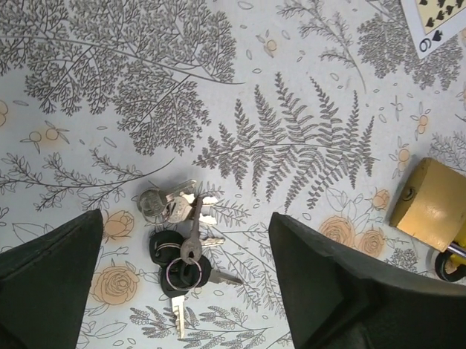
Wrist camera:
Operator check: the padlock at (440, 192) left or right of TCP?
Right, that's it.

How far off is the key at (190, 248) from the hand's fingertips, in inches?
Close to 2.5 in.

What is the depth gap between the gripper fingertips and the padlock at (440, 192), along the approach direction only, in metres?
I'd say 0.079 m.

